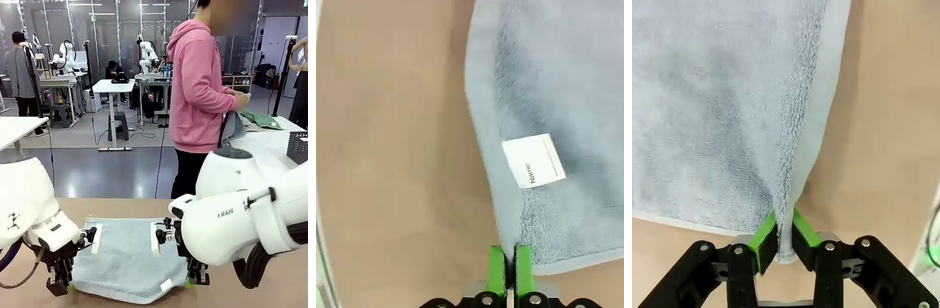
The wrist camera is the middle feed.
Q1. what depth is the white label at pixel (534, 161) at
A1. 18.0cm from the camera.

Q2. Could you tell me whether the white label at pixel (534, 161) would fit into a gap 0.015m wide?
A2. Nope

